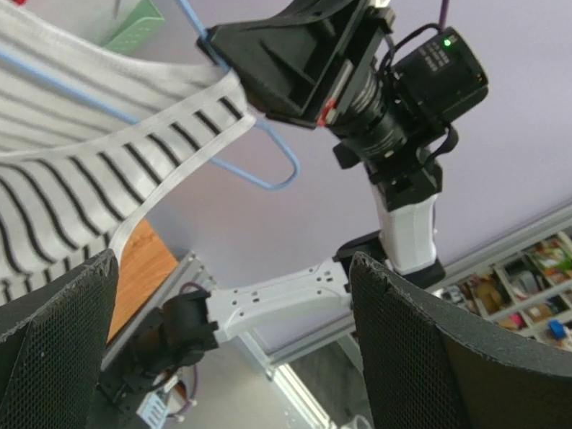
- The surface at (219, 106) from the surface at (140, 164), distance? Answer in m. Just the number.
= 0.061
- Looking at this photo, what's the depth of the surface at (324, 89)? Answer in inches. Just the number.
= 12.3
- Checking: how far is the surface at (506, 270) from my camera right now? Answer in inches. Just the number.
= 233.8
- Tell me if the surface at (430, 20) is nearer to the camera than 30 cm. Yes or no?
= No
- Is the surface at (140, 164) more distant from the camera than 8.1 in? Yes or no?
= Yes
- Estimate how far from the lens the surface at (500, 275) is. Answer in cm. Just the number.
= 593.7
